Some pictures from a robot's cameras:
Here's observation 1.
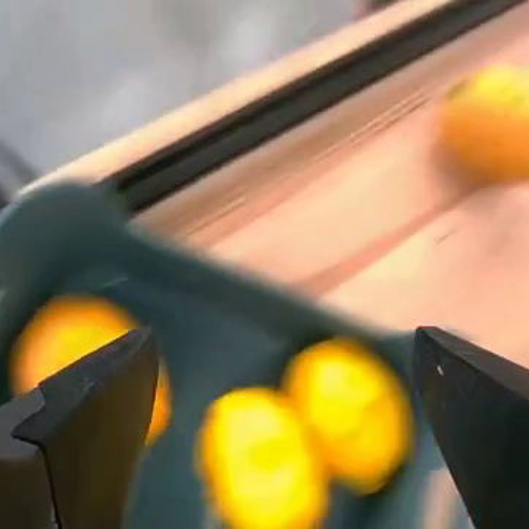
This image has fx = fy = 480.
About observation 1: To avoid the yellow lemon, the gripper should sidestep left.
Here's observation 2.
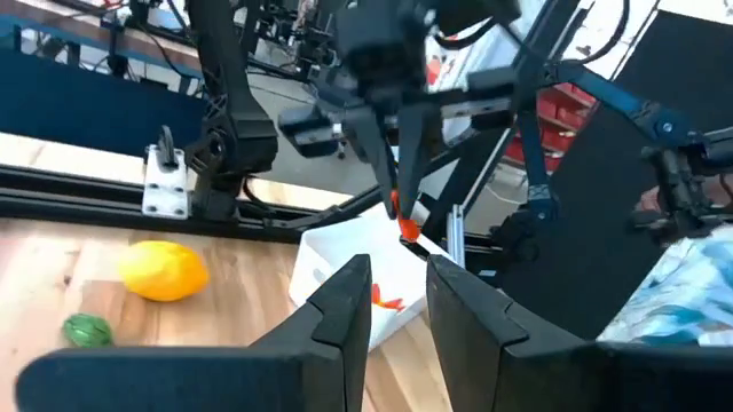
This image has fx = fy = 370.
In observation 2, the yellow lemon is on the left.
